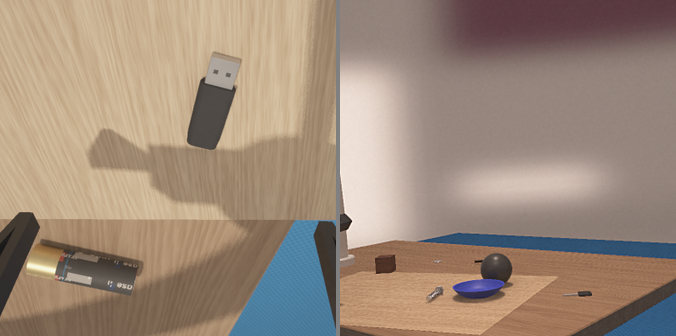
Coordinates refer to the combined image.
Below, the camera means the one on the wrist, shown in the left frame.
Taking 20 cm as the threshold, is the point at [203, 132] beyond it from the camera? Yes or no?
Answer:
no
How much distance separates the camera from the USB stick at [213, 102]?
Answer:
14.9 cm
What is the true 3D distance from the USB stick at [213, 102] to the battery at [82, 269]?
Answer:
15.1 cm
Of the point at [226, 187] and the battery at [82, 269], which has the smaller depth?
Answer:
the point at [226, 187]
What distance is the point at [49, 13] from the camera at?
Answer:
14.5 cm
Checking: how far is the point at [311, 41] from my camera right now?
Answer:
13.2 cm
